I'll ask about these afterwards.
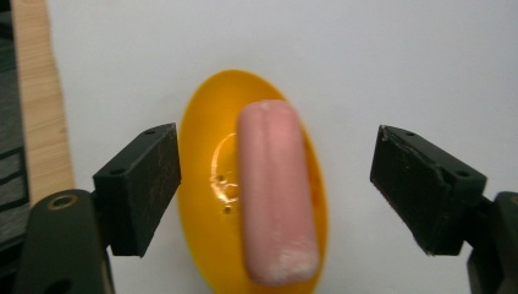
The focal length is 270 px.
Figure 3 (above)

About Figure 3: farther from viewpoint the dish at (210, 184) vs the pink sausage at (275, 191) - The dish
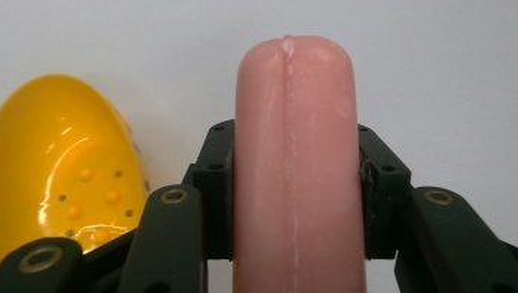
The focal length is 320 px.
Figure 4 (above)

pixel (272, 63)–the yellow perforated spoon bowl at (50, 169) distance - 14.8 cm
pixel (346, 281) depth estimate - 7.3 cm
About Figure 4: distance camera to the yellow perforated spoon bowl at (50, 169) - 17.2 cm
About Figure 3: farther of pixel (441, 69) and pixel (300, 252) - Pixel (441, 69)
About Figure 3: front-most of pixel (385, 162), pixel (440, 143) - Pixel (385, 162)
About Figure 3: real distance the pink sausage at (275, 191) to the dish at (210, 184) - 5.6 cm
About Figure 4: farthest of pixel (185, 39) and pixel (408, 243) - Pixel (185, 39)
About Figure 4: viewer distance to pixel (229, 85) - 22.6 cm
